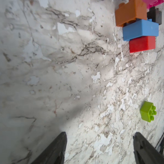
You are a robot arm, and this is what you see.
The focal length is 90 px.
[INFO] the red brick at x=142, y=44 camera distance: 0.131 m
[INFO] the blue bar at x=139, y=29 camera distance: 0.115 m
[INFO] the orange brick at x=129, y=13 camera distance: 0.109 m
